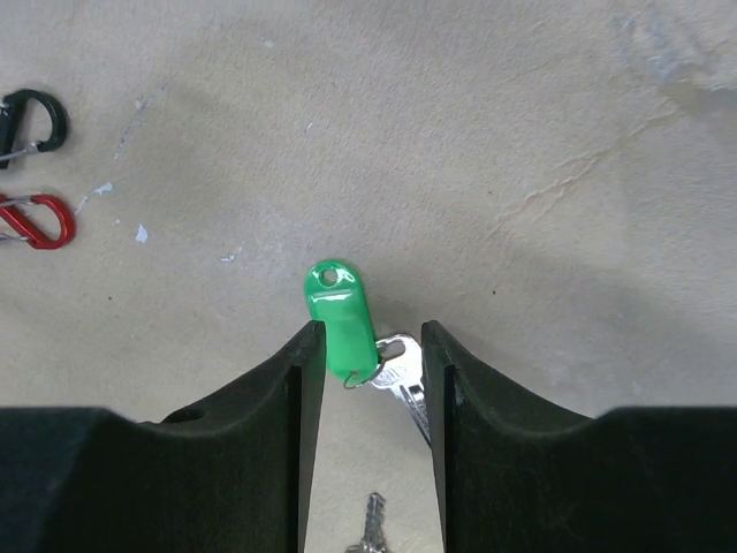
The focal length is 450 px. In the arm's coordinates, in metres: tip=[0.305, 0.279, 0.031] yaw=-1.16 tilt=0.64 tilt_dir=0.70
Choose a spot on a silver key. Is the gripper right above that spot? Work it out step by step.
Silver key: at (400, 375)
Going straight down, the gripper lands at: (383, 311)
Error right in the image ≈ 0.006 m
Error up in the image ≈ -0.026 m
Image right, in the arm's axes = (cos(yaw), sin(yaw)) = (cos(-1.16), sin(-1.16)) = (0.399, -0.917)
Image up, in the arm's axes = (-sin(yaw), cos(yaw)) = (0.917, 0.399)
Move = error right * image right + error up * image up = 0.006 * (0.399, -0.917) + (-0.026) * (0.917, 0.399) = (-0.021, -0.016) m
New position = tip + move = (0.305, 0.279) + (-0.021, -0.016) = (0.284, 0.263) m
Length of the move = sqrt((-0.021)^2 + (-0.016)^2) = 0.026 m
Lined up (within 0.02 m)? 0.026 >= 0.02, so no
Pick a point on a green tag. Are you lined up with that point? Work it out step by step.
Green tag: at (334, 290)
Going straight down, the gripper lands at: (383, 311)
Error right in the image ≈ -0.018 m
Error up in the image ≈ 0.009 m
Image right, in the arm's axes = (cos(yaw), sin(yaw)) = (cos(-1.16), sin(-1.16)) = (0.399, -0.917)
Image up, in the arm's axes = (-sin(yaw), cos(yaw)) = (0.917, 0.399)
Move = error right * image right + error up * image up = -0.018 * (0.399, -0.917) + 0.009 * (0.917, 0.399) = (0.001, 0.020) m
New position = tip + move = (0.305, 0.279) + (0.001, 0.020) = (0.306, 0.299) m
Length of the move = sqrt(0.001^2 + 0.020^2) = 0.02002 m
Lined up (within 0.02 m)? 0.02002 >= 0.02, so no
